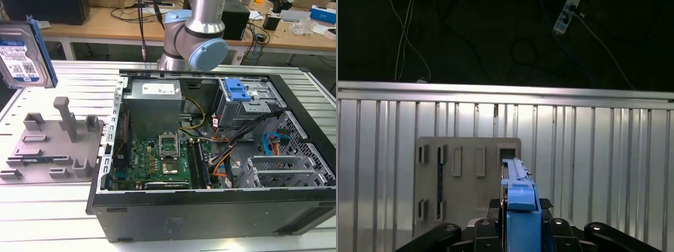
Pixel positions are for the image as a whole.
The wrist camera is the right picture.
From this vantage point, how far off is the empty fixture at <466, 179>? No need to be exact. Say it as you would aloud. Sixteen inches
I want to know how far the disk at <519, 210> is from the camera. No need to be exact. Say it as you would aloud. Five inches
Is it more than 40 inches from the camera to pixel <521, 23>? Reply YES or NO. YES
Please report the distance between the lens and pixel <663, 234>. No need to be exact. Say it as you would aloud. Seventeen inches
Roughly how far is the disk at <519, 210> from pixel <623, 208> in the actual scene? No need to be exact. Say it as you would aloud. Sixteen inches
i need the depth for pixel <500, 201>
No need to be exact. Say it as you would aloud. Six inches
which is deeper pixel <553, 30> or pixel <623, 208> Pixel <553, 30>
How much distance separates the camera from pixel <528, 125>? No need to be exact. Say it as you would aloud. Seventeen inches
